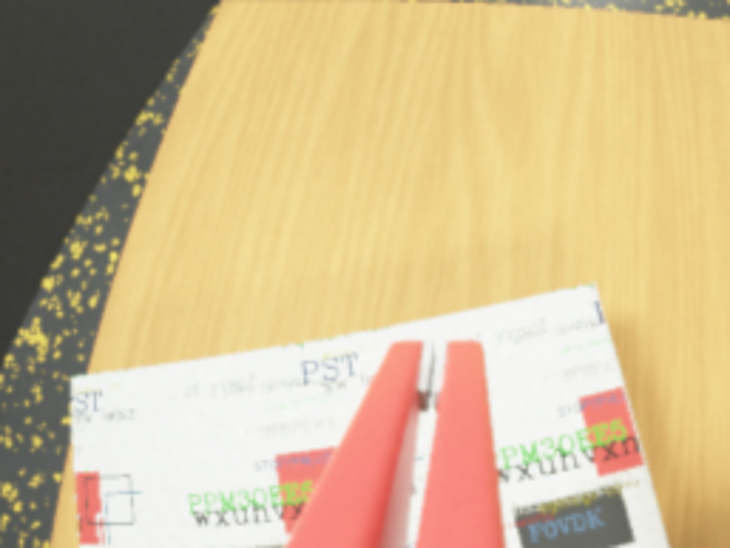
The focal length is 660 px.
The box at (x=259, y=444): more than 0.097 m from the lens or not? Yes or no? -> yes
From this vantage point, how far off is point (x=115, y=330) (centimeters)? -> 30
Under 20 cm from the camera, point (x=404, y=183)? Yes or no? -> no
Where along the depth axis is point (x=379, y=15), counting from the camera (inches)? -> 13
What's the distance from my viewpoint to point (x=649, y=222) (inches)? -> 10
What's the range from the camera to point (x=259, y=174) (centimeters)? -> 32
